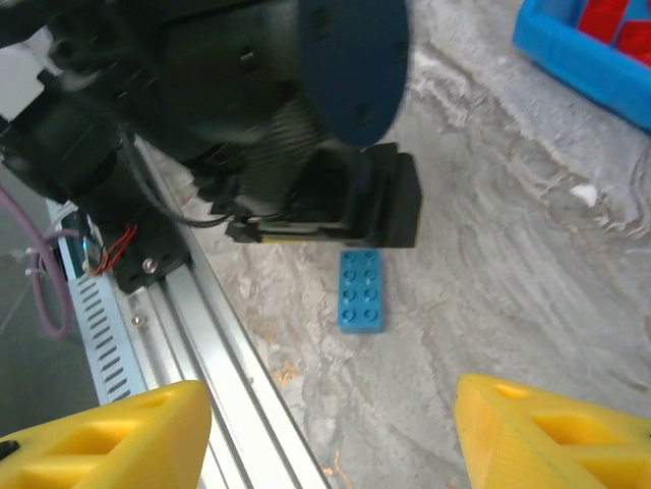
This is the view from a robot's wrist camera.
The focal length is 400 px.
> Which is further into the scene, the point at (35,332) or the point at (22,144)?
point at (35,332)
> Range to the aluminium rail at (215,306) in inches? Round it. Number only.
13
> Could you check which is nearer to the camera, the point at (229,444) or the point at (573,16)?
point at (229,444)
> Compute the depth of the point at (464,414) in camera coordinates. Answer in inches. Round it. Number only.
3
